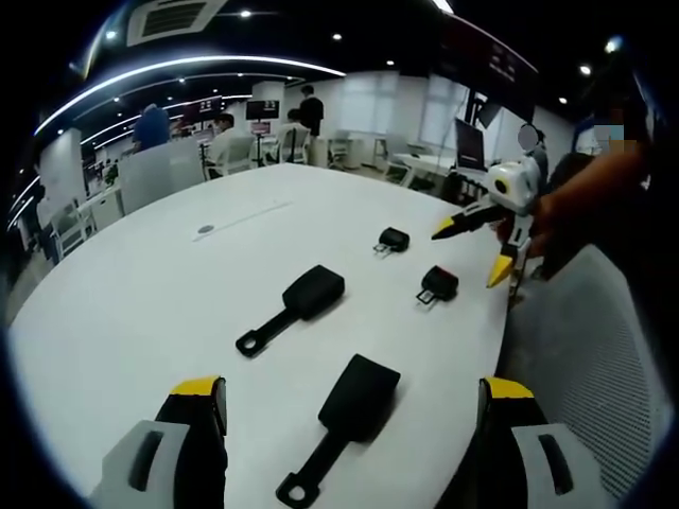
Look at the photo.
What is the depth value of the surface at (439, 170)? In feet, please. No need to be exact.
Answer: about 6 feet
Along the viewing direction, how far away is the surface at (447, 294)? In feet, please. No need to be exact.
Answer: about 1 foot
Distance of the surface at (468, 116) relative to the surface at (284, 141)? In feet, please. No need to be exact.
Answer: about 8 feet
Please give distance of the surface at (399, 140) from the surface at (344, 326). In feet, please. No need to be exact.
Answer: about 9 feet
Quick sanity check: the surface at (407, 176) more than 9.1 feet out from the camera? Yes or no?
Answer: no
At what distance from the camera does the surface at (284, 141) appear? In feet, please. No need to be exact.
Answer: about 8 feet
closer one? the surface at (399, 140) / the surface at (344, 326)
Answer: the surface at (344, 326)
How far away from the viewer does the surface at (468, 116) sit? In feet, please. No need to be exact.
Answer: about 2 feet
